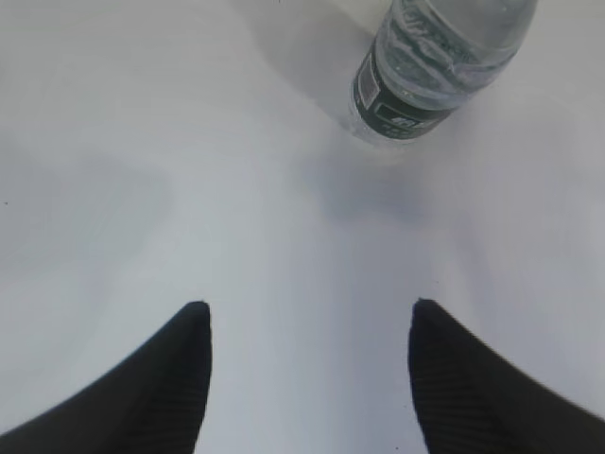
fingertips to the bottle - right by 0.05 metres, up by 0.07 metres and forward by 0.10 metres
